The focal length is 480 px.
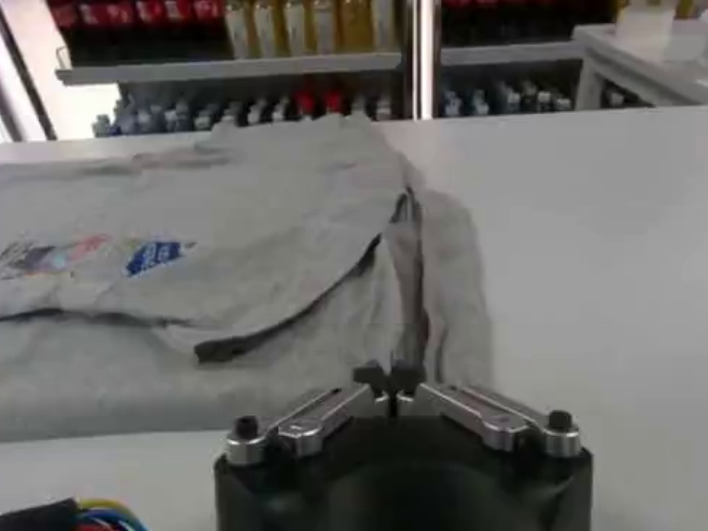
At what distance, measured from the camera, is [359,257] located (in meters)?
0.290

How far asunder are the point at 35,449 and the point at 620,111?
1.976 feet

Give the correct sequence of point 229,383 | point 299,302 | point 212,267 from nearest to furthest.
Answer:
1. point 229,383
2. point 299,302
3. point 212,267

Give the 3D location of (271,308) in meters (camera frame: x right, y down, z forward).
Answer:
(-0.044, 0.023, 0.262)

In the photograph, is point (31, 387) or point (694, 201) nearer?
point (31, 387)

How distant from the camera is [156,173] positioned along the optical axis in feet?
1.526

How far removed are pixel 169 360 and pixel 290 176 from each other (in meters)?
0.232

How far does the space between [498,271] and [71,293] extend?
0.257 meters

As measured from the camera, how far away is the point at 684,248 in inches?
11.87

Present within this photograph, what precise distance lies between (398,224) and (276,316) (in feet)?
0.370

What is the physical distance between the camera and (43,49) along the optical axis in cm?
182.8

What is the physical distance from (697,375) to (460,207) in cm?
19.5

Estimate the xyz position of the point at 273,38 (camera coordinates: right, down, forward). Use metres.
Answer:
(-0.199, -0.562, 1.201)

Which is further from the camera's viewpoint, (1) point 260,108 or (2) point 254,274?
(1) point 260,108

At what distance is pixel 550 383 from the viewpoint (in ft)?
0.722

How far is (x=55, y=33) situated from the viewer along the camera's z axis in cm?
179.6

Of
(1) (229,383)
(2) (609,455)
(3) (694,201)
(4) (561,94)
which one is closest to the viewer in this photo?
(2) (609,455)

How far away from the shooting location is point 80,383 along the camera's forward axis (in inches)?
9.30

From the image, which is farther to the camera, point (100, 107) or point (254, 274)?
point (100, 107)

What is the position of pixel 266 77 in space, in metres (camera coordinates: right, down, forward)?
(-0.260, -0.558, 1.440)

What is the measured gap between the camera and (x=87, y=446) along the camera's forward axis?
21.6 cm

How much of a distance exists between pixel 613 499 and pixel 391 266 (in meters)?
0.160

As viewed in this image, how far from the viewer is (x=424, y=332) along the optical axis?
25.5 centimetres
